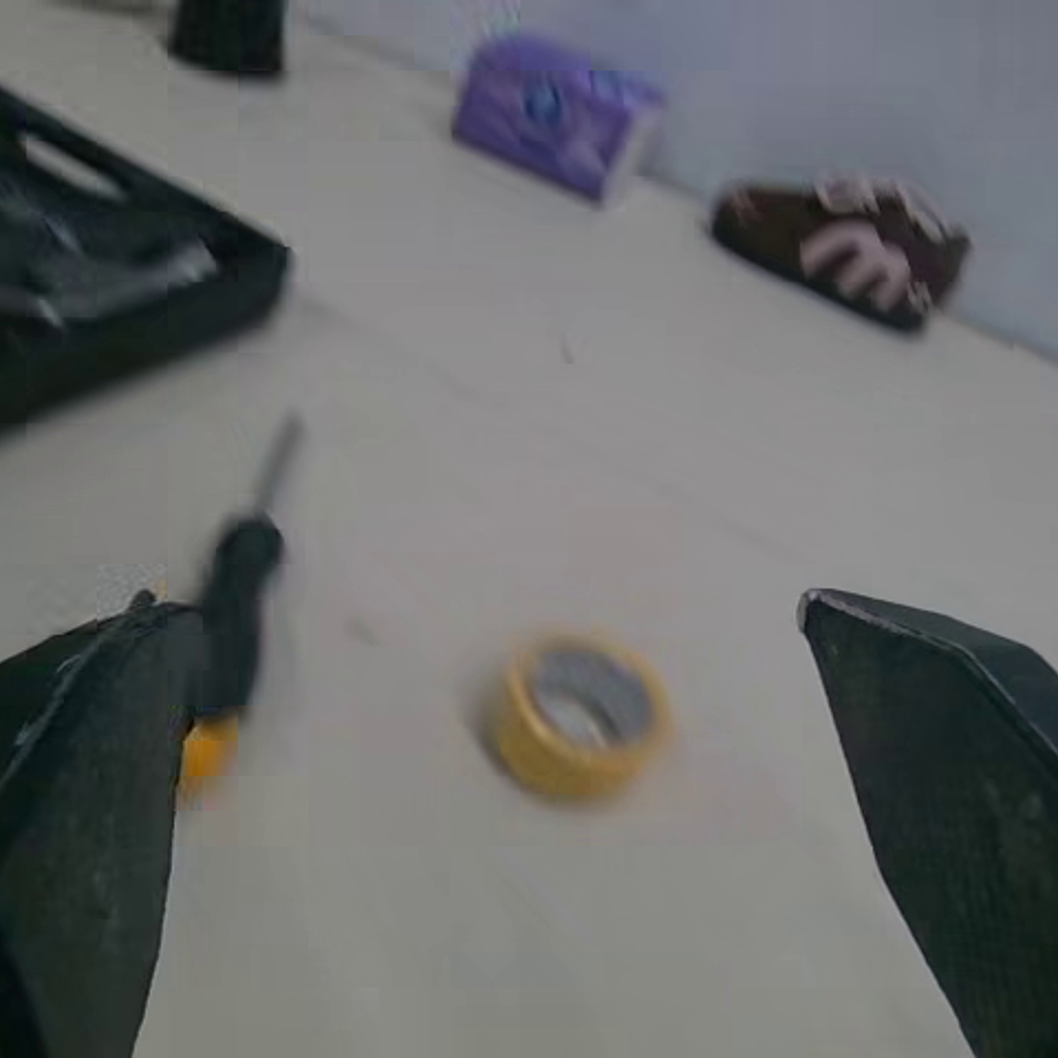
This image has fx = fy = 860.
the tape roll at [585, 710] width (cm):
3.9
